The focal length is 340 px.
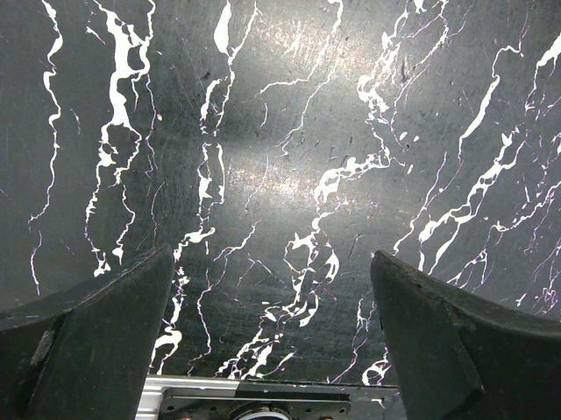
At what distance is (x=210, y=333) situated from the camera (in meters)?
0.296

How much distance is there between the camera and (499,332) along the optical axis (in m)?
0.064

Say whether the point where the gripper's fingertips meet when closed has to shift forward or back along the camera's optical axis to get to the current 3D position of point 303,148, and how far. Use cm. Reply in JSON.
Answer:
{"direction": "forward", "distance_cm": 9.5}

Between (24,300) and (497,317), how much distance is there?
295mm

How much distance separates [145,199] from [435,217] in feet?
0.768

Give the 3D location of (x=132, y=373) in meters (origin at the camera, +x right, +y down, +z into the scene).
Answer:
(-0.045, 0.052, 0.109)

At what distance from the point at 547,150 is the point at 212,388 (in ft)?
1.204

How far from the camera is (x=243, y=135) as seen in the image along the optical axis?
0.232 m

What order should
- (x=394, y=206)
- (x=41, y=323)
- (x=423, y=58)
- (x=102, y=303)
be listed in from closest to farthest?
(x=41, y=323), (x=102, y=303), (x=423, y=58), (x=394, y=206)

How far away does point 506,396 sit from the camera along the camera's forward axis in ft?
0.210

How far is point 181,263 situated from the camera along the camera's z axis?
0.862ft

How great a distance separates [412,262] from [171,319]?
215mm

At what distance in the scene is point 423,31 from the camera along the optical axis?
0.228 meters

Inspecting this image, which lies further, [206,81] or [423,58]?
[423,58]

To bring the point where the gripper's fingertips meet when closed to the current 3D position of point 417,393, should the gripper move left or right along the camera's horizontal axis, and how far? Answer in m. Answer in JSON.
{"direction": "right", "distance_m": 0.044}

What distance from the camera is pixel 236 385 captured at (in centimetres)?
33.2

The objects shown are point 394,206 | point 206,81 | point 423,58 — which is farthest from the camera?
point 394,206

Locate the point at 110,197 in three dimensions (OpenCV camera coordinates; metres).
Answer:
(-0.110, -0.010, 0.232)

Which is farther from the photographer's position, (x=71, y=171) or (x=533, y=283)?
(x=533, y=283)

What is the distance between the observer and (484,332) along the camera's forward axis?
68mm

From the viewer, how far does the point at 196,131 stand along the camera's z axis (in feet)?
0.740

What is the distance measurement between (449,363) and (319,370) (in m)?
0.288

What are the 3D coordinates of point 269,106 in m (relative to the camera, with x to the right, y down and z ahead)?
(-0.003, -0.070, 0.228)

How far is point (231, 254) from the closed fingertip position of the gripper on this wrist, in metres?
0.124

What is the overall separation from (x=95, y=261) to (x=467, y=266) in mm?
323

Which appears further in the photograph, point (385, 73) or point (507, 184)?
point (507, 184)

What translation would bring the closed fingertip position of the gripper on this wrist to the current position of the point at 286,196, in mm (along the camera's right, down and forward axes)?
(11, -31, 108)
